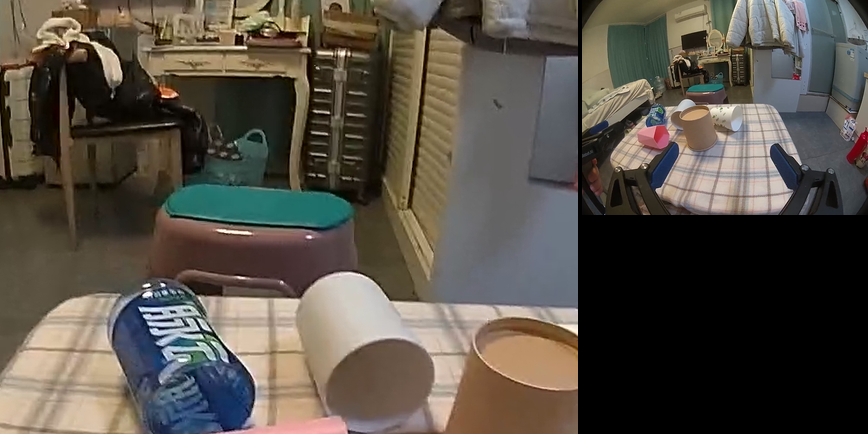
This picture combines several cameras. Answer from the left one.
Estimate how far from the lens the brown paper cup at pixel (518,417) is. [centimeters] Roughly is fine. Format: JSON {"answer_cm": 24}
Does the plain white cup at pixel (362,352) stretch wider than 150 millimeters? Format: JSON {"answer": false}
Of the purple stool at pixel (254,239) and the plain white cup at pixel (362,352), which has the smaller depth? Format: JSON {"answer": "plain white cup"}
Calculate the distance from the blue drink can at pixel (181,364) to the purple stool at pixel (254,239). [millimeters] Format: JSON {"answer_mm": 522}
